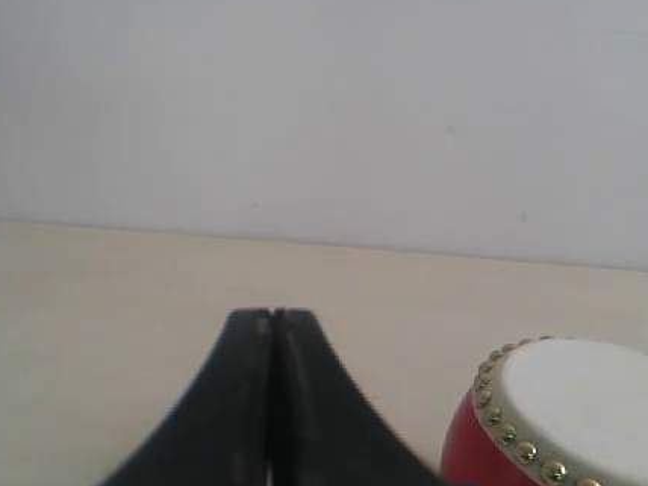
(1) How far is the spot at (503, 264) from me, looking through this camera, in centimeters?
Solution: Roughly 69.8 cm from the viewpoint.
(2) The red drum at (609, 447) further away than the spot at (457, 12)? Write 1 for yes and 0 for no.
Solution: 0
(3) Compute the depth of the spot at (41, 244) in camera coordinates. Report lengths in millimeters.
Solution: About 648 mm.
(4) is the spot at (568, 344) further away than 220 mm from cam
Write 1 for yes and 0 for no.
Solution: 1
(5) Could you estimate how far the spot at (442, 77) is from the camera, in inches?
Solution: The depth is 24.1 in.
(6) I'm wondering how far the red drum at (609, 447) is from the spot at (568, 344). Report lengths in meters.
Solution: I get 0.073 m.
